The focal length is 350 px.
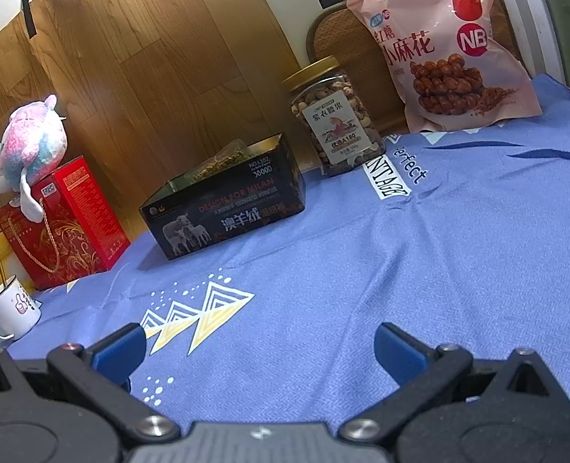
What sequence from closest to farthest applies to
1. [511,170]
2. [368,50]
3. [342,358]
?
1. [342,358]
2. [511,170]
3. [368,50]

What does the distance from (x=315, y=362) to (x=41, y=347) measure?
15.91 inches

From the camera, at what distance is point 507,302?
18.3 centimetres

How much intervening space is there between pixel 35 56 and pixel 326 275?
2.136ft

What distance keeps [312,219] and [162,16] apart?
1.331 feet

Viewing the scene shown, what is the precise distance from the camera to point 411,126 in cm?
50.9

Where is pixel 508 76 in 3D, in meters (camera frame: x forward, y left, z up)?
(0.340, -0.283, 0.195)

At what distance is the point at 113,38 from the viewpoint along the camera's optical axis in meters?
0.47

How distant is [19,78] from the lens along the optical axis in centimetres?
49.1

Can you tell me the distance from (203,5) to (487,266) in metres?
0.52

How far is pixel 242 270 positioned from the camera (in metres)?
0.35

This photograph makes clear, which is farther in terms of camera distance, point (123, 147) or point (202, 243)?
point (123, 147)

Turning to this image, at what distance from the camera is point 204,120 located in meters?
0.55

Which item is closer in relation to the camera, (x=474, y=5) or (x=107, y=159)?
(x=474, y=5)

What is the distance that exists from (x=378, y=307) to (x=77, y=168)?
54.4cm

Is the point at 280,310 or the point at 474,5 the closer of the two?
the point at 280,310

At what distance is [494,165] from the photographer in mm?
305

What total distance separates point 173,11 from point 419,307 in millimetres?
534

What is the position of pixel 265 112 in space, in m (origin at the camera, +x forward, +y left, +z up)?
(0.548, 0.030, 0.194)

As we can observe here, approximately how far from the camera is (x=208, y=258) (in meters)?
0.41

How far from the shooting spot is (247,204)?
422 mm

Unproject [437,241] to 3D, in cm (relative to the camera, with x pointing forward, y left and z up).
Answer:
(25.7, -12.0, -0.7)

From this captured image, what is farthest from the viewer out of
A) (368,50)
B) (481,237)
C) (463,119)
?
(368,50)
